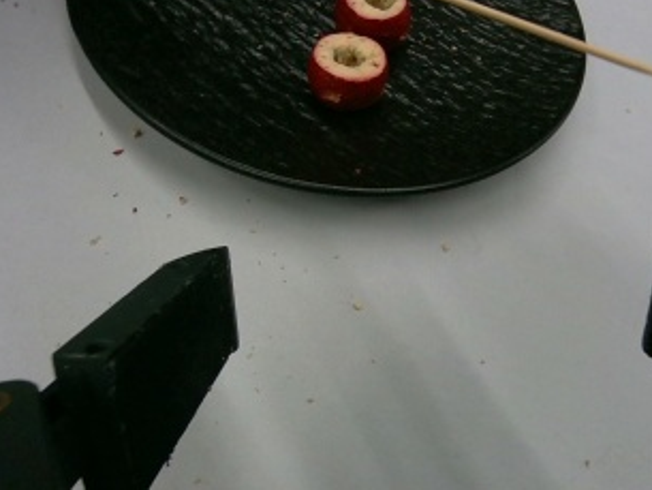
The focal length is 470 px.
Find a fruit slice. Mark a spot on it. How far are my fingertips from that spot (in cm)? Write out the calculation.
Where the fingertips would meet: at (433, 260), depth ≈ 11.2 cm
Fruit slice: at (349, 60), depth ≈ 17.4 cm
Ahead = object depth − fingertip depth = 17.4 − 11.2 = 6.2 cm
Right of the fingertips ≈ -2.7 cm
Down from the fingertips ≈ -7.1 cm
Straight-line distance = √(ahead² + right² + down²) = √(6.2² + (-2.7)² + (-7.1)²) = 9.8 cm
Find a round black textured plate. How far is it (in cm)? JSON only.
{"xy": [197, 43], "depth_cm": 17.3}
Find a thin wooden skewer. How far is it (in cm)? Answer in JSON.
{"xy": [535, 28], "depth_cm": 20.8}
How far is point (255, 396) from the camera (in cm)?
13.4
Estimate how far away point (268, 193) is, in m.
0.165
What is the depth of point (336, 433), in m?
0.134
